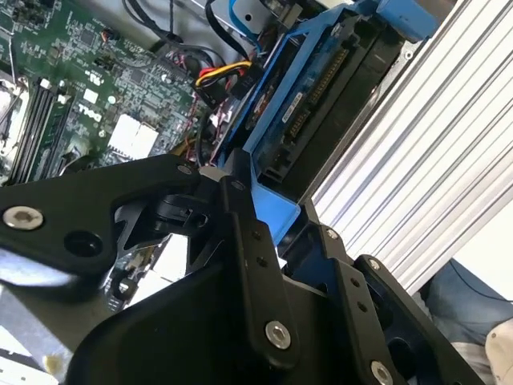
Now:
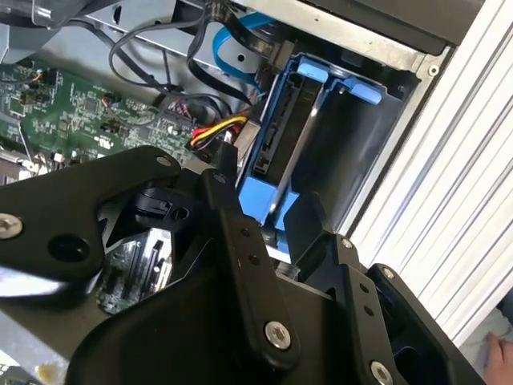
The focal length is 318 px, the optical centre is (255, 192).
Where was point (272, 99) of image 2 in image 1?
[274, 55]
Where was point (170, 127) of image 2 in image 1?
[164, 75]
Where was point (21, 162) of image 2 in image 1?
[2, 81]
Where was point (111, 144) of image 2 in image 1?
[101, 81]
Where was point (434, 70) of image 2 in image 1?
[408, 55]
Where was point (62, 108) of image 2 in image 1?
[56, 35]
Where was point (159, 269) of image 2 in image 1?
hidden
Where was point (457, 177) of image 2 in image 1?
[411, 169]
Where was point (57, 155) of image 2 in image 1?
[44, 80]
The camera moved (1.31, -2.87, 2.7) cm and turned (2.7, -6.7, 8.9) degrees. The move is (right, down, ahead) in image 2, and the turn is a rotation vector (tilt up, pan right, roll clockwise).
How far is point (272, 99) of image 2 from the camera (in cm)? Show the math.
In image 1: (274, 55)
Lens distortion: small
Corrected for the turn = (274, 55) rotated by (-2.7, 6.7, -8.9) degrees = (291, 67)
Disparity in y = 67 - 99 = -32 px
Pixels from centre = 67 - 192 = -125 px
Depth = (focal length * move down - pixels from centre * move ahead) / disparity = (318 * (-2.87) - (-125) * 2.7) / (-32) = (-912.66 - (-337.5)) / (-32) = -575.16 / (-32) = 18.0 cm
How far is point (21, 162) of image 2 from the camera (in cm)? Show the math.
In image 1: (2, 81)
Lens distortion: small
Corrected for the turn = (2, 81) rotated by (-2.7, 6.7, -8.9) degrees = (49, 140)
Disparity in x = 49 - 21 = 28 px
Pixels from centre = 49 - 255 = -206 px
Depth = (focal length * move right - pixels from centre * move ahead) / disparity = (318 * 1.31 - (-206) * 2.7) / 28 = (416.58 - (-556.2)) / 28 = 972.78 / 28 = 34.7 cm
